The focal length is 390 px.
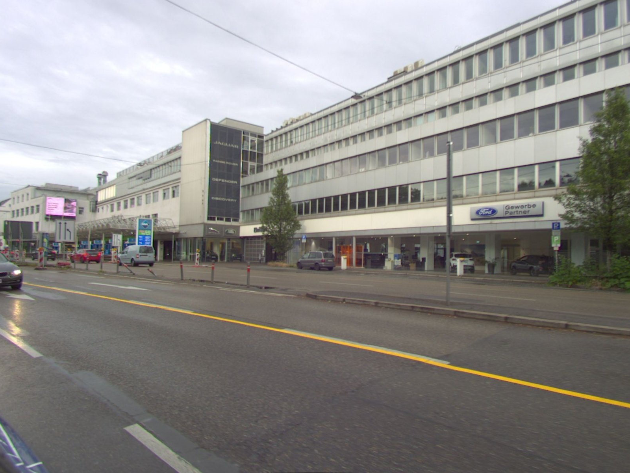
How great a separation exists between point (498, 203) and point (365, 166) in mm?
17254

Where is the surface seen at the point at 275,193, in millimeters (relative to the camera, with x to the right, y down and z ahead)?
(-4237, -4479, 42147)

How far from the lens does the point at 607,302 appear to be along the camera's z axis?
1172 centimetres

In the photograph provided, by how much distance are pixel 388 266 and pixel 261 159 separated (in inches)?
1138

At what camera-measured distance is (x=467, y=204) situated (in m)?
28.4

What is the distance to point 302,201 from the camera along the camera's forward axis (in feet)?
146

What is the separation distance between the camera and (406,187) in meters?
34.4

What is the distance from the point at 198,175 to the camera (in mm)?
54426

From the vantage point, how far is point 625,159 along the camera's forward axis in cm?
1824

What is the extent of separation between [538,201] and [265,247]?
1342 inches

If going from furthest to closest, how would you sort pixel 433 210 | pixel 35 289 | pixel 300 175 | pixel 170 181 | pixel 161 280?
pixel 170 181, pixel 300 175, pixel 433 210, pixel 161 280, pixel 35 289

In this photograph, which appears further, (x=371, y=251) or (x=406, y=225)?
(x=371, y=251)

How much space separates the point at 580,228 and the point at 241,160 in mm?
44104

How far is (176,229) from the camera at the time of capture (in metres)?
60.3

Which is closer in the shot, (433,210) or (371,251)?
(433,210)

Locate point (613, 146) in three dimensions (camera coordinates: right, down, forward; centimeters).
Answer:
(1408, -411, 1859)

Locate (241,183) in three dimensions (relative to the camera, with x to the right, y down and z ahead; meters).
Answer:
(-10.55, -7.34, 56.36)

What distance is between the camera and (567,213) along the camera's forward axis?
23.4 m

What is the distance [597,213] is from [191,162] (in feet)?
163

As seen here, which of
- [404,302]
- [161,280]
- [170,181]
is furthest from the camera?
[170,181]

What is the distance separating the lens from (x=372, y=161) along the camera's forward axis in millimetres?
37560

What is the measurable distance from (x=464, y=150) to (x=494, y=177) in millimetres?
2906

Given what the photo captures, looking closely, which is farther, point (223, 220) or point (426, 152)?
point (223, 220)
